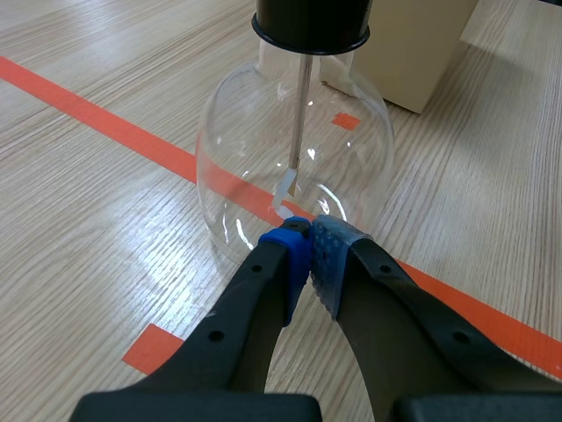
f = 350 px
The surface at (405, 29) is six centimetres above the work surface.
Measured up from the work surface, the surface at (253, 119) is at nine centimetres.
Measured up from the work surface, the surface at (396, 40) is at five centimetres.
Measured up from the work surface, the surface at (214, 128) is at eight centimetres.
